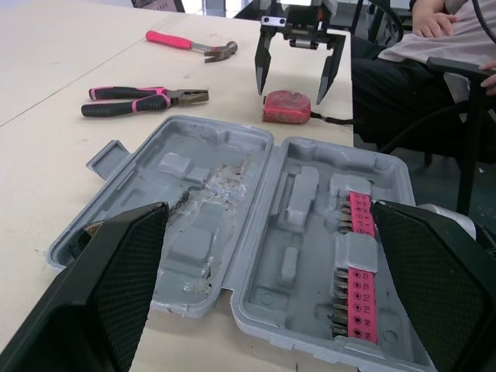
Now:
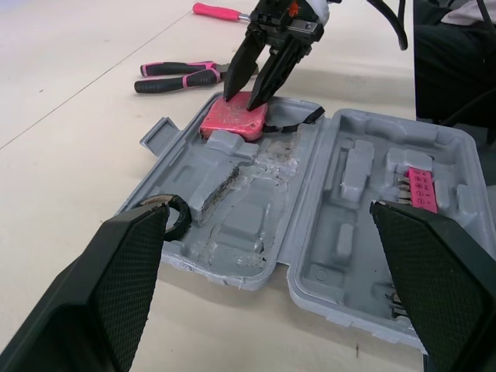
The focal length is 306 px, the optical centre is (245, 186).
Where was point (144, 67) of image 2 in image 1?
[93, 90]
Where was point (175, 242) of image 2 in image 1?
hidden
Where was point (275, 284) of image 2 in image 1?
[221, 310]
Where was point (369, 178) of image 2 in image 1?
[313, 202]
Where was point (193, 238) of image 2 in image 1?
hidden
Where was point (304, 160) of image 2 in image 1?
[253, 184]
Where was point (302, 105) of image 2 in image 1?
[253, 132]
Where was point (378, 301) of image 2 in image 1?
[320, 322]
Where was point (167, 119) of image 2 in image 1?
[117, 142]
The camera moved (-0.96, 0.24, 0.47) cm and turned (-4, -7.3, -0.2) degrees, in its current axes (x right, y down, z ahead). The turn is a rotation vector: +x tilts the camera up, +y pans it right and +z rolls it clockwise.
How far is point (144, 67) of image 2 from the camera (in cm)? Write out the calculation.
Same point in image 1: (93, 90)
Lens distortion: small
With the camera's turn undone = (93, 90) rotated by (4, 7.3, 0.2) degrees = (136, 71)
Disparity in x = 136 - 144 = -8 px, too small to triangulate
Depth by eye ≈ 40.2 cm
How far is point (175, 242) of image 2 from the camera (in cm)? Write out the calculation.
Same point in image 1: hidden, so can't triangulate
Depth by eye ≈ 20.7 cm
